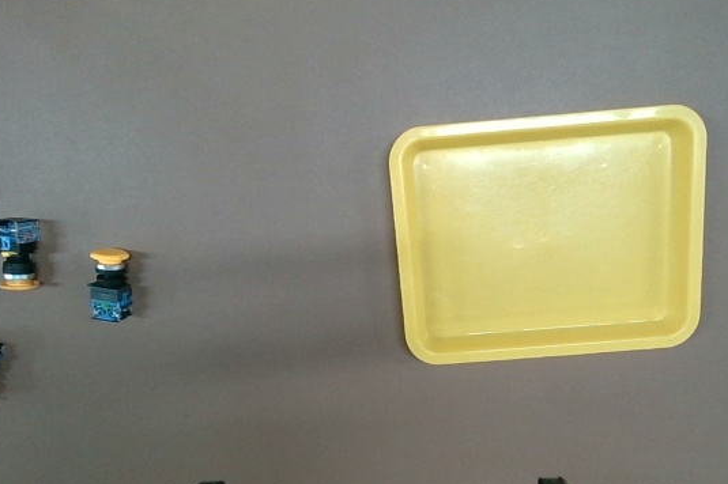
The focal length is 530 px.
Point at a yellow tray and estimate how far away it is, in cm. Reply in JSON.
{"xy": [551, 234], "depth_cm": 59.4}
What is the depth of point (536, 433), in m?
0.651
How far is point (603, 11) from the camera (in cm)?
54.1
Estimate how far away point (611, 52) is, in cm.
54.9
